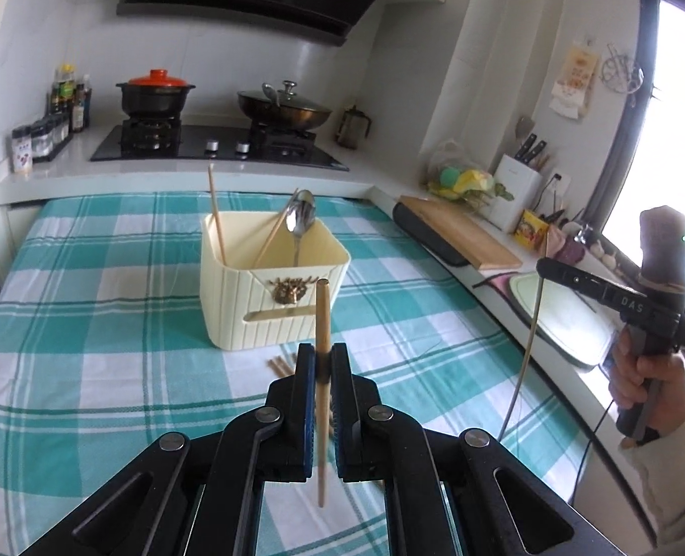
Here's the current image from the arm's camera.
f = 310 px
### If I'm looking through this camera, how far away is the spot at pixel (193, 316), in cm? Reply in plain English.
The spot at pixel (193, 316) lies at roughly 37.8 cm from the camera.

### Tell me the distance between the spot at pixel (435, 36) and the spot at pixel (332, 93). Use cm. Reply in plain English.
distance from the spot at pixel (435, 36) to the spot at pixel (332, 93) is roughly 53.2 cm

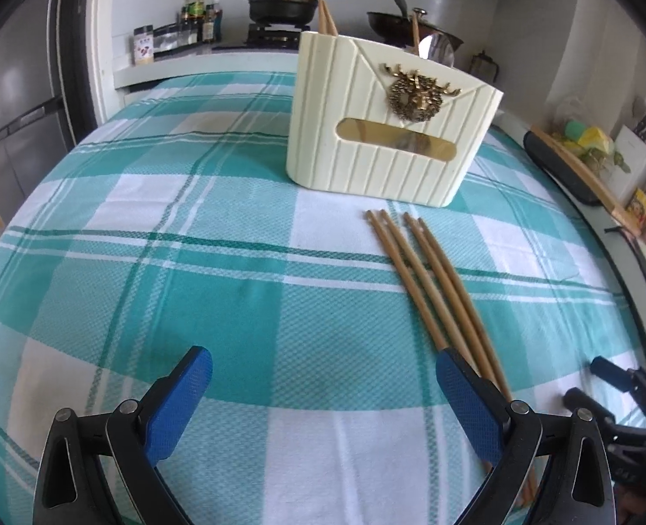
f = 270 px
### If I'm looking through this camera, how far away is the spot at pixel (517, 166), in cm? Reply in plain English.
The spot at pixel (517, 166) lies at roughly 39.2 cm from the camera.

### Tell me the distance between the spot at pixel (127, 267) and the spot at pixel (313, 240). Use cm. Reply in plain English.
distance from the spot at pixel (127, 267) to the spot at pixel (313, 240) is roughly 12.8 cm

